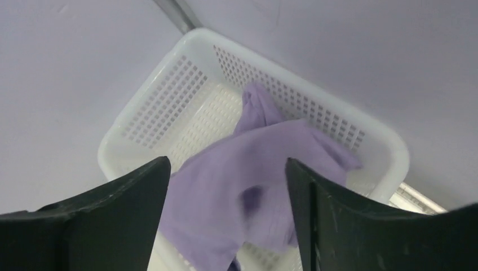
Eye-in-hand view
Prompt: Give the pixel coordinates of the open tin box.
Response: no open tin box in this image

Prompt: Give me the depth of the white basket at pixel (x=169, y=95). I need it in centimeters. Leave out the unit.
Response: 39.6

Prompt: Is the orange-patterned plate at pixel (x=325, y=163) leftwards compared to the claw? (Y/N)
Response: no orange-patterned plate in this image

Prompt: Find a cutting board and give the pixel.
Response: can't see any cutting board

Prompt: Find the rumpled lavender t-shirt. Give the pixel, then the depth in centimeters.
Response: (x=265, y=152), 29.4 cm

